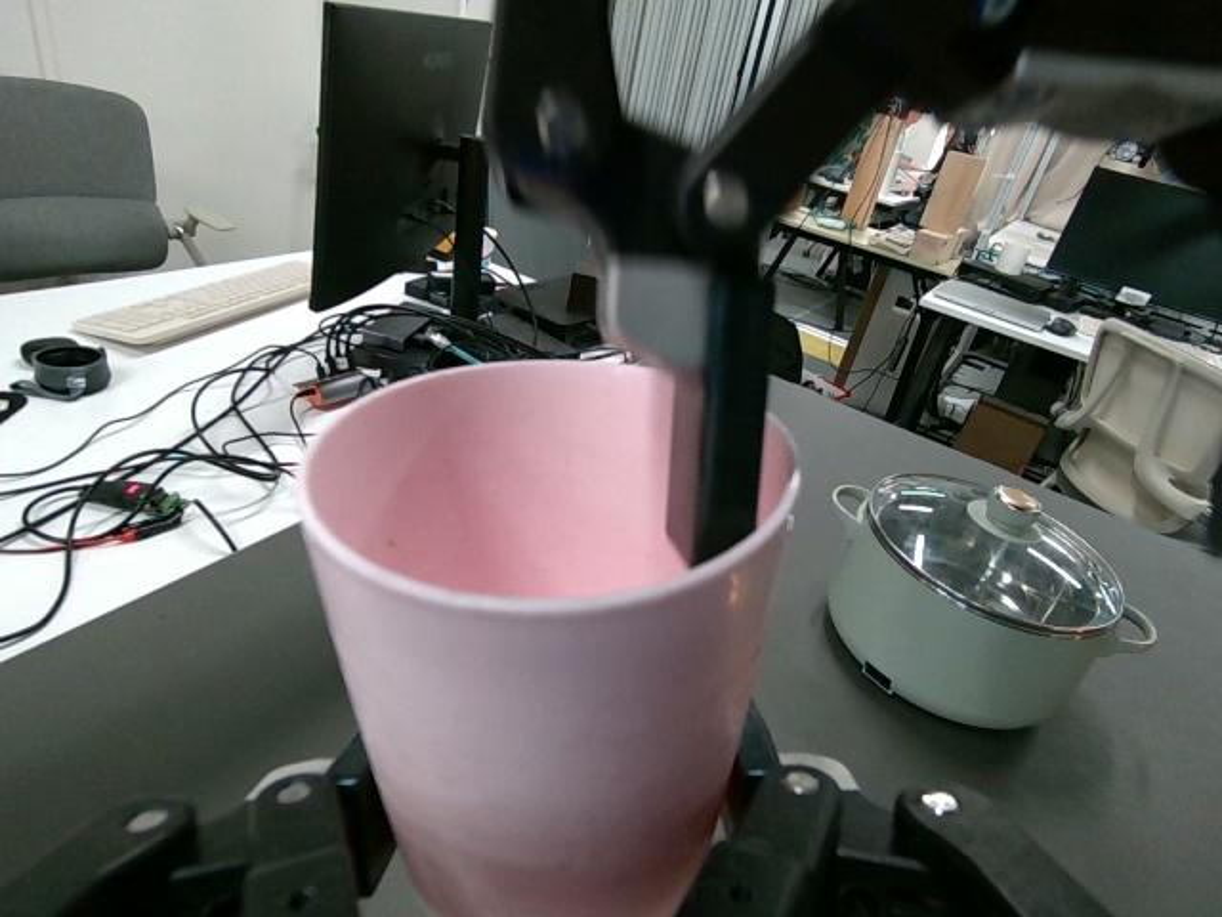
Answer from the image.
How far back from the lens is the pot located at 969,602? Give it in mm. Number only. -> 615
narrower than 400 millimetres, the pot located at 969,602? -> Yes
Distance, the pink cup located at 548,679 to the pot located at 969,602? Give it in mm. Number only. -> 620
Tell me the distance from the viewpoint to the pink cup located at 548,679. Give it in mm. Number only. -> 81
